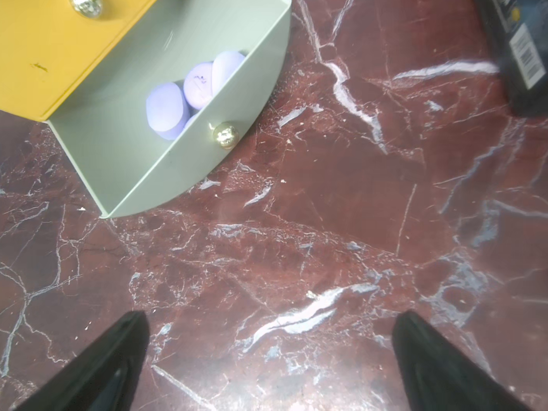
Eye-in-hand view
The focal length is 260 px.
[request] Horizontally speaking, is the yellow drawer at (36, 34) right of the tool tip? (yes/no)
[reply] no
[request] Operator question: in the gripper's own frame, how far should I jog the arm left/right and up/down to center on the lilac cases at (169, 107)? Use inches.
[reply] left 4.1 in and up 1.0 in
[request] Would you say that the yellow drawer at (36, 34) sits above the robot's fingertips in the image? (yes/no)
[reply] yes
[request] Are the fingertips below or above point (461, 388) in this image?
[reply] above
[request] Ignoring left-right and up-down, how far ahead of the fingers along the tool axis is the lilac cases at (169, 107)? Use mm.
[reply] 210 mm
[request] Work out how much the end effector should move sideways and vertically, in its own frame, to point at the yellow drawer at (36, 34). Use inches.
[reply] left 7.0 in and up 3.5 in
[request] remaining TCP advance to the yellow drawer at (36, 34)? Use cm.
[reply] 15.8 cm
